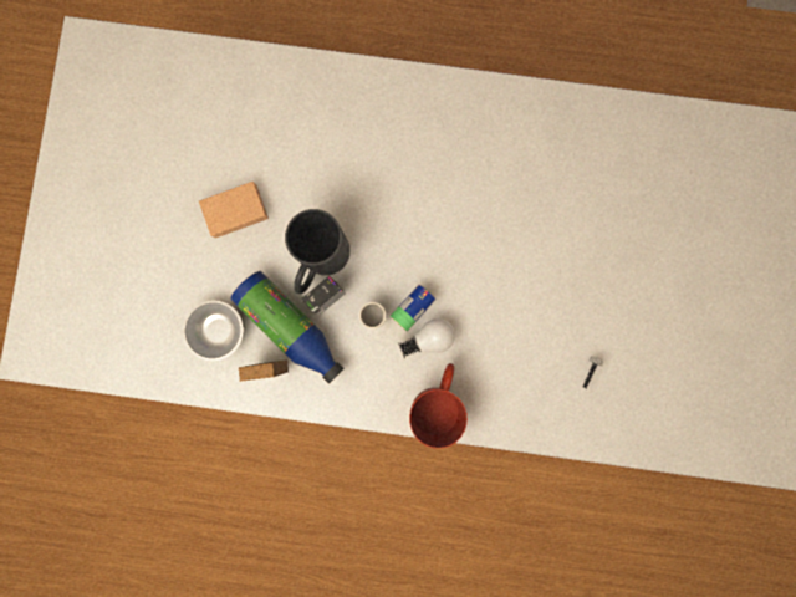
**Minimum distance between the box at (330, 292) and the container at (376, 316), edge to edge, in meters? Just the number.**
0.034

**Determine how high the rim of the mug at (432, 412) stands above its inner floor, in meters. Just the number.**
0.067

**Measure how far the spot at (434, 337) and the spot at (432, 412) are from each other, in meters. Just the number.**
0.112

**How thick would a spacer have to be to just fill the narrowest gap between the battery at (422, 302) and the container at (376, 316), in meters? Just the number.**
0.006

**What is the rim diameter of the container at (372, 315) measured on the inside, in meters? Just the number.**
0.032

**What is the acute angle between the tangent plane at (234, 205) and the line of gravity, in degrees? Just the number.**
90

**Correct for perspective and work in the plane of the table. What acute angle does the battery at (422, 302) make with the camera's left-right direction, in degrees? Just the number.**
48

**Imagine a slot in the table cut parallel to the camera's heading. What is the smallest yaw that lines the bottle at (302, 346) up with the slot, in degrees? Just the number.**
41

